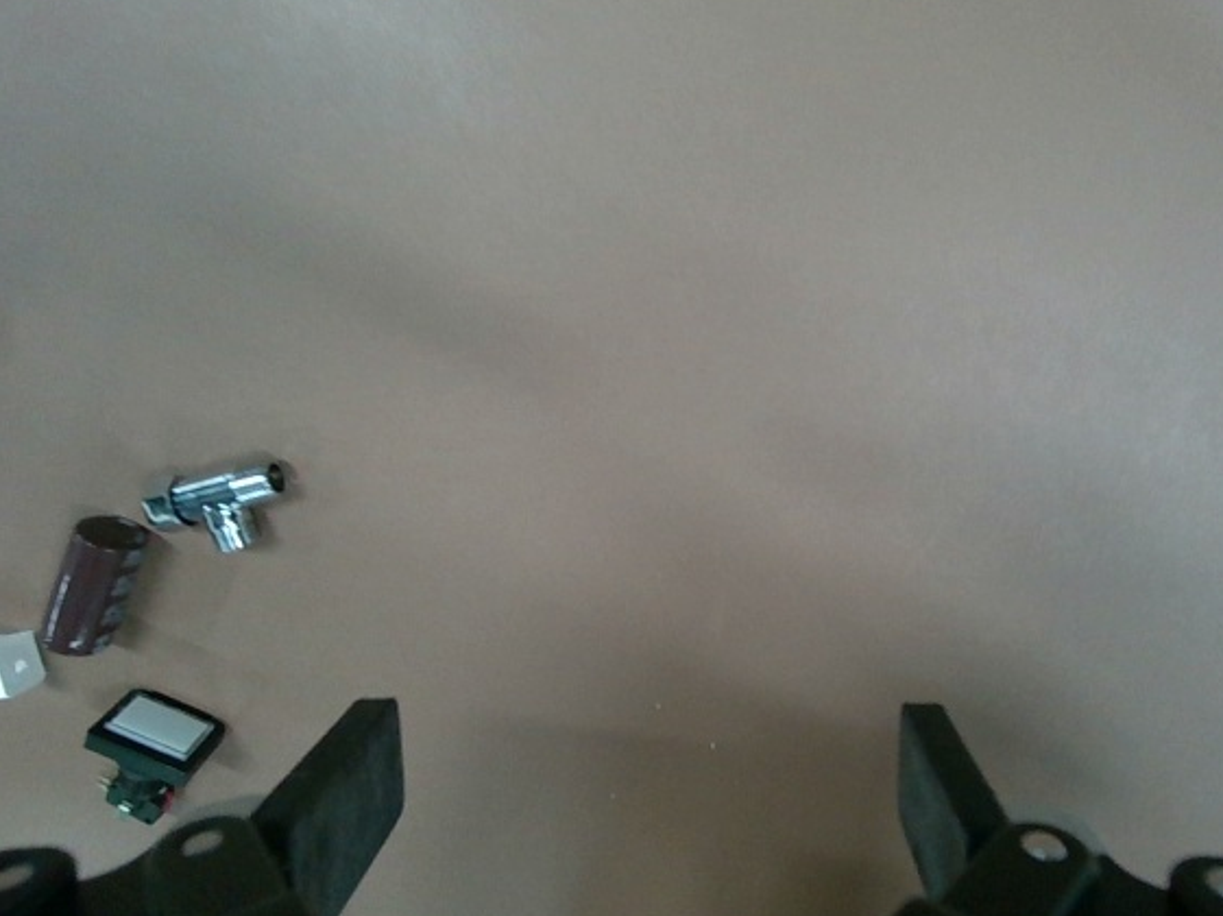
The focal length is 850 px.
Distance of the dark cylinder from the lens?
38 centimeters.
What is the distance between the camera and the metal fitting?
38 centimeters.
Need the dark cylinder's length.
7 centimeters.
